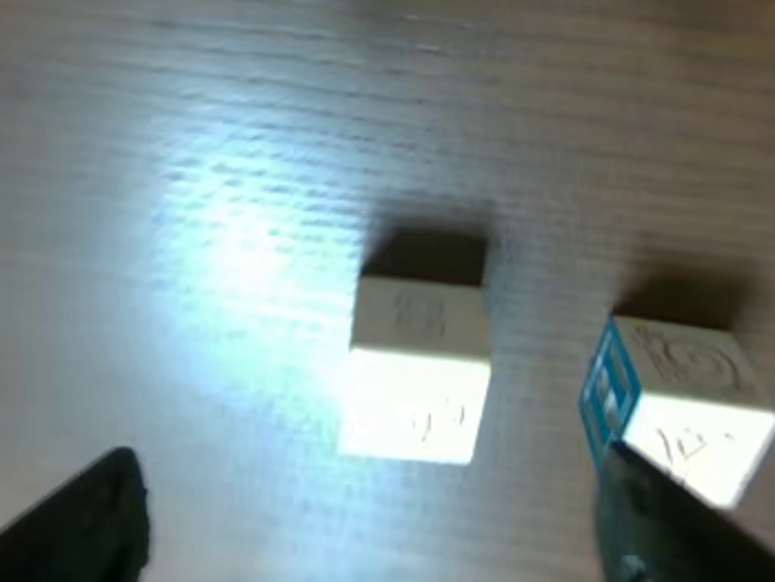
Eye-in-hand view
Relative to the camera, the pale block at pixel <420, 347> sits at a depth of 6.0 in.
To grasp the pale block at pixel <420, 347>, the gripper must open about 1.2 in.
